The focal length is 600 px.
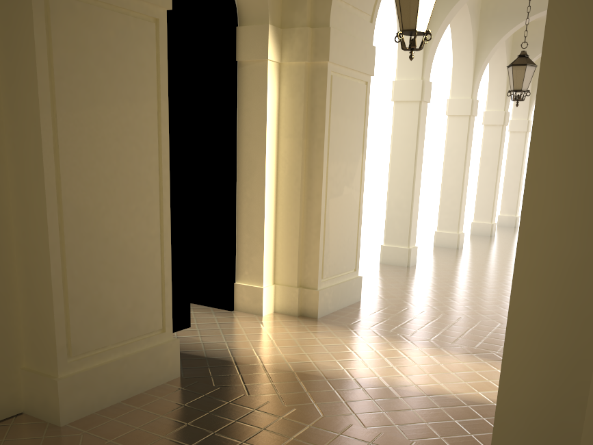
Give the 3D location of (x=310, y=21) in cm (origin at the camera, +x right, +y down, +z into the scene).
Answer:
(19, -267, 860)

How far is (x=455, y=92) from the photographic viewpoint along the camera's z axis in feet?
54.6

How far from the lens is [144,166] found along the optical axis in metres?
5.73

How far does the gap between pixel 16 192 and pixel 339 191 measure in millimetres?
5055

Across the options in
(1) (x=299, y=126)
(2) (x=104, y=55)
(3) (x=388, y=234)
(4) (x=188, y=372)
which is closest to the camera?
(2) (x=104, y=55)

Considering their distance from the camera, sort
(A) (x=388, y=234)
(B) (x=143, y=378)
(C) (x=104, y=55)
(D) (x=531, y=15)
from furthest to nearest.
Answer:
(D) (x=531, y=15) → (A) (x=388, y=234) → (B) (x=143, y=378) → (C) (x=104, y=55)

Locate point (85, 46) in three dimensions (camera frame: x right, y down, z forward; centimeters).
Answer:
(-168, -138, 512)

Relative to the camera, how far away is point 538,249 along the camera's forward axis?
294 centimetres

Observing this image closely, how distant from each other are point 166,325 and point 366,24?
5.65m

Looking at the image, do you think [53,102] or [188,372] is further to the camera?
[188,372]

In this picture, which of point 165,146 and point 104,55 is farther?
point 165,146

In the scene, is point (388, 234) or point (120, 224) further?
point (388, 234)

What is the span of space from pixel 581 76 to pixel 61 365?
438 centimetres

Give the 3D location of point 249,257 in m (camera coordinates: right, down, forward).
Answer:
(-0.70, 0.53, 8.94)

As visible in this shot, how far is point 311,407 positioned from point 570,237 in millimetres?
3390

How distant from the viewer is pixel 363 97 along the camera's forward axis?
9543 mm

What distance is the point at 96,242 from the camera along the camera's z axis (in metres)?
5.29

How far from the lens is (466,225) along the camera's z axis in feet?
76.7

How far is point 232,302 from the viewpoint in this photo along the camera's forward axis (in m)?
9.06

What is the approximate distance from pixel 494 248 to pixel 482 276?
184 inches

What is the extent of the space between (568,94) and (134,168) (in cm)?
389

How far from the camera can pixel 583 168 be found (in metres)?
2.82

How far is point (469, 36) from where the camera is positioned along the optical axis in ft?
52.5
